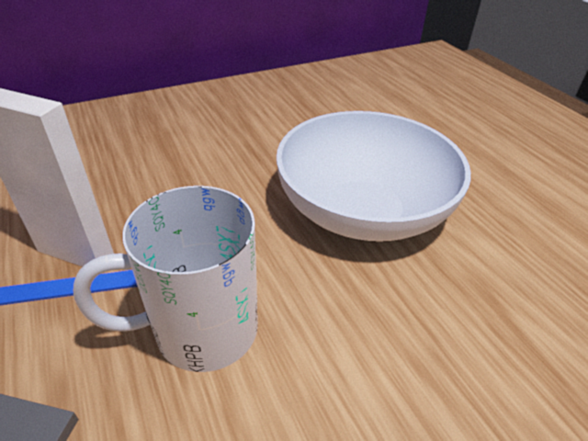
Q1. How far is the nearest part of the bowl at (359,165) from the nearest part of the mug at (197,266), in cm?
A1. 7.2 cm

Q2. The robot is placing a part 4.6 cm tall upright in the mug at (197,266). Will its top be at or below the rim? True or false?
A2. true

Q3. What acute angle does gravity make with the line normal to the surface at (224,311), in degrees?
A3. 89 degrees

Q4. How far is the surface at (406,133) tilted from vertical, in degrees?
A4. 14 degrees

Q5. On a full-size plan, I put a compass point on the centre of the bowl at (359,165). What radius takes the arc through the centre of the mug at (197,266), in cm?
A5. 20.0 cm

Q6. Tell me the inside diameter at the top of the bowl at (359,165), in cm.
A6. 16.7 cm

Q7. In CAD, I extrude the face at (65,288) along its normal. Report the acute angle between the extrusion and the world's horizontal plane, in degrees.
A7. 90 degrees

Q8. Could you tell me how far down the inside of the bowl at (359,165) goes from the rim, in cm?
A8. 5.6 cm

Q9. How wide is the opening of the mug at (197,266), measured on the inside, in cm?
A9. 7.7 cm

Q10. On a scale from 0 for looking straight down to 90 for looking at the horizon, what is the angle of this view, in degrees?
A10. 48 degrees

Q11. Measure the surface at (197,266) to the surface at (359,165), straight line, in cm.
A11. 22.0 cm

